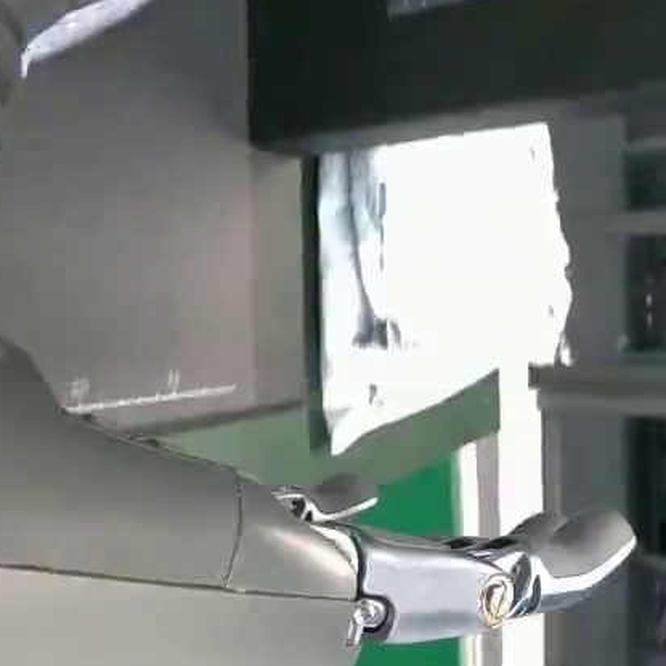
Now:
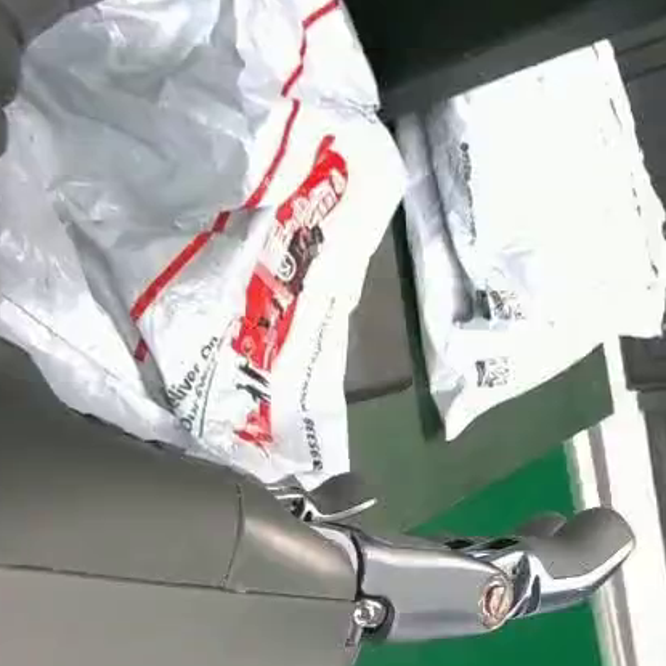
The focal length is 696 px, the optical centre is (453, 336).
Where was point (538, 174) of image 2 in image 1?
[452, 213]
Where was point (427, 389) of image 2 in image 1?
[319, 404]
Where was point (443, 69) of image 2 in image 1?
[374, 126]
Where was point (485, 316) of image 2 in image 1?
[382, 343]
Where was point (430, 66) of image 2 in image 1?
[363, 121]
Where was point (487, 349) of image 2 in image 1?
[380, 373]
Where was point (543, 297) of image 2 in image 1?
[438, 329]
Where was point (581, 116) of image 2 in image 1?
[502, 160]
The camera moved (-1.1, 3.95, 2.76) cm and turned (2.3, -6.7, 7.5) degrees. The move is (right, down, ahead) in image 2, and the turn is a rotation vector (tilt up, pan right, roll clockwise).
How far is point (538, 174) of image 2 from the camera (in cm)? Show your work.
In image 1: (452, 213)
Lens distortion: small
With the camera's turn undone = (452, 213) rotated by (-2.3, 6.7, -7.5) degrees = (519, 237)
Shift in y = 237 - 174 = 63 px
Pixels from centre = 237 - 336 = -99 px
Depth = (focal length · move down - pixels from centre · move ahead) / shift = (696 · 3.95 - (-99) · 2.76) / 63 = (2749.2 - (-273.24)) / 63 = 3022.44 / 63 = 48.0 cm
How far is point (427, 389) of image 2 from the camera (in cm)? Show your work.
In image 1: (319, 404)
Lens distortion: small
With the camera's turn undone = (319, 404) rotated by (-2.3, 6.7, -7.5) degrees = (413, 443)
Shift in y = 443 - 389 = 54 px
Pixels from centre = 443 - 336 = 107 px
Depth = (focal length · move down - pixels from centre · move ahead) / shift = (696 · 3.95 - 107 · 2.76) / 54 = (2749.2 - 295.32) / 54 = 2453.88 / 54 = 45.4 cm
